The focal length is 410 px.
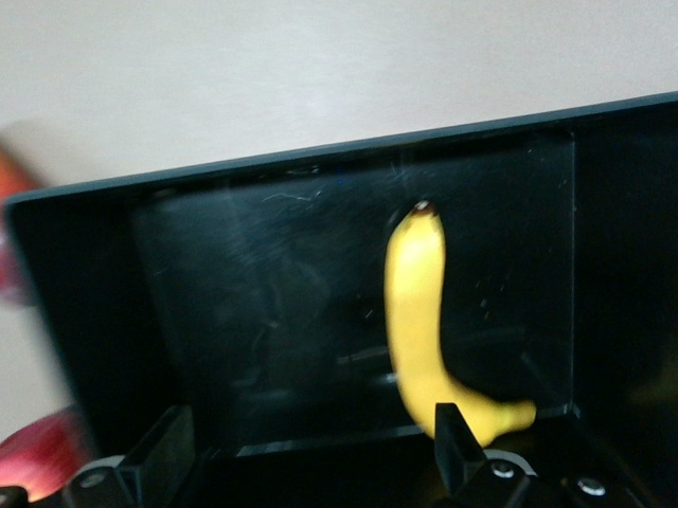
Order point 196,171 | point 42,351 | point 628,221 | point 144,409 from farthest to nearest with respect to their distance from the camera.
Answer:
1. point 42,351
2. point 144,409
3. point 628,221
4. point 196,171

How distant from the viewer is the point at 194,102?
263mm

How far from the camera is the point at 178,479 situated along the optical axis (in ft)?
0.446

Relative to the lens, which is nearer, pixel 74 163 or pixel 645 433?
pixel 645 433

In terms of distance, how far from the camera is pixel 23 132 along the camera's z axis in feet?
0.878

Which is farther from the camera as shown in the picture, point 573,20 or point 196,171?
point 573,20

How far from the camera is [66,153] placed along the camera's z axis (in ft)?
0.891

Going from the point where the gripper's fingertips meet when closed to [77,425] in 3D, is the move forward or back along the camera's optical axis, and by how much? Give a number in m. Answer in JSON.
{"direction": "forward", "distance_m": 0.048}

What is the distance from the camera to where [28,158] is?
27.2 centimetres

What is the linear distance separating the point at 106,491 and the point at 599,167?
0.291 meters

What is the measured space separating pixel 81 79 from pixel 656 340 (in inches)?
15.00

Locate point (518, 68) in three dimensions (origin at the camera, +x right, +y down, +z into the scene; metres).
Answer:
(0.111, -0.120, 0.257)

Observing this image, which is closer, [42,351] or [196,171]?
[196,171]

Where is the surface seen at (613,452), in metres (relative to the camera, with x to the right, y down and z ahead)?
(0.185, 0.132, 0.276)

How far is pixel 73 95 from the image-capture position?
262mm

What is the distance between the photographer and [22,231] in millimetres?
191

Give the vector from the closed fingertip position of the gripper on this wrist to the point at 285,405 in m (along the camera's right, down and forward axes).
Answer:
(-0.035, 0.055, 0.161)

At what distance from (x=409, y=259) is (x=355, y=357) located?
9.9 centimetres

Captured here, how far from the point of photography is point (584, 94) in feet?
0.860

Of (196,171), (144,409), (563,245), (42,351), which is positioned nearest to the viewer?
(196,171)

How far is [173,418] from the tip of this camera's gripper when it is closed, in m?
0.055

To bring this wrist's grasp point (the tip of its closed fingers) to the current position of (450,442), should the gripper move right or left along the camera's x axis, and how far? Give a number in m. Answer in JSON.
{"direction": "right", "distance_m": 0.044}

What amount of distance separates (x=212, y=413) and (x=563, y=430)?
0.891 ft

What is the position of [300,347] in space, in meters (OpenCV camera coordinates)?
(-0.032, 0.067, 0.311)

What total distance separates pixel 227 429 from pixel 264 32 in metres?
0.293

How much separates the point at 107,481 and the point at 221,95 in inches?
8.95

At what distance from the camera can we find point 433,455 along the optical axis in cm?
30.5
